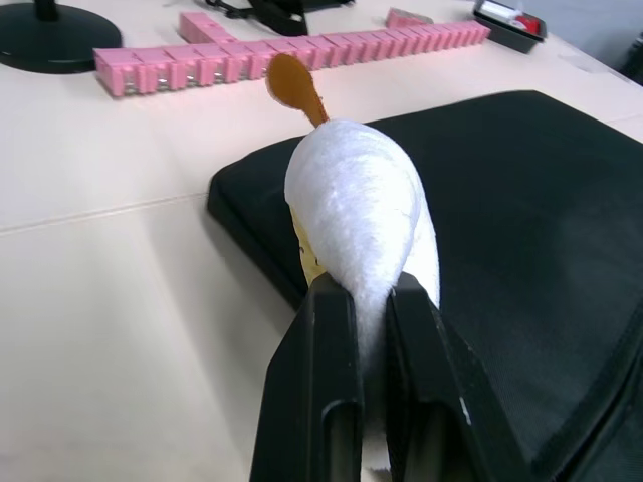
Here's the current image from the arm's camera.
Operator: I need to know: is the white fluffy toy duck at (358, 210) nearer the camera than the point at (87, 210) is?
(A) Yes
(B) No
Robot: A
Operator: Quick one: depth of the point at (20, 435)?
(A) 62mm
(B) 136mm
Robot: B
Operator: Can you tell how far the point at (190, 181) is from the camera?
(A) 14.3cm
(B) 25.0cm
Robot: B
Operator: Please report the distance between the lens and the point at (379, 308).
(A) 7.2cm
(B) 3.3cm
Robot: A
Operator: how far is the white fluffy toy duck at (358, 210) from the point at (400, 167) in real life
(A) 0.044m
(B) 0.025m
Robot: B
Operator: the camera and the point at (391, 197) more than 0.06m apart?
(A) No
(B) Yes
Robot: B
